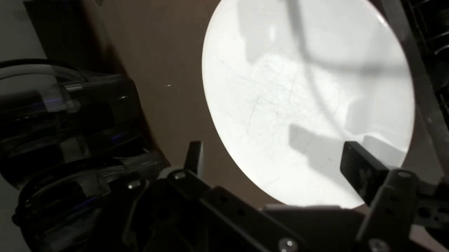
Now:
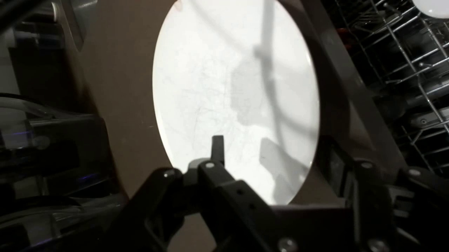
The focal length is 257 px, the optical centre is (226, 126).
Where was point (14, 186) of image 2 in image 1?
[61, 145]
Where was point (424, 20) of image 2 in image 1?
out of view
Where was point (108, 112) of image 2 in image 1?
[137, 73]
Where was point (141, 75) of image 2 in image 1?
[175, 41]
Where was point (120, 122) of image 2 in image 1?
[152, 85]
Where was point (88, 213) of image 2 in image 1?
[130, 170]
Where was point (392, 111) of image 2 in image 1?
[435, 78]
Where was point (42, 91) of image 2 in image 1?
[64, 47]
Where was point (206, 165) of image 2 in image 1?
on the gripper
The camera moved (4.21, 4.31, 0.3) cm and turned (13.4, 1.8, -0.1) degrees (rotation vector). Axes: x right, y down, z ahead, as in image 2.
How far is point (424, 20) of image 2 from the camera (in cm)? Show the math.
Match in image 1: out of view, so can't triangulate
Depth by eye: about 38.8 cm
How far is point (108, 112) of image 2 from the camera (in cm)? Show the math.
Match in image 1: (137, 73)
Lens distortion: small
Without the rotation = (137, 73) rotated by (-13.4, -1.8, 0.1) degrees = (130, 133)
Parallax in x = 130 - 108 = 22 px
Pixels from centre = 130 - 226 = -96 px
Depth = (focal length * move right - pixels from centre * move ahead) / parallax = (257 * 4.21 - (-96) * 0.3) / 22 = (1081.97 - (-28.8)) / 22 = 1110.77 / 22 = 50.5 cm
